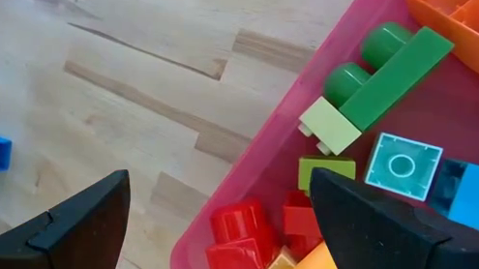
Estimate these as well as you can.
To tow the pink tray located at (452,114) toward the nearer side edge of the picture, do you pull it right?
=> yes
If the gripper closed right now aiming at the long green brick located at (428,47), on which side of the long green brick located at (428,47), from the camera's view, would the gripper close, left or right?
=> left
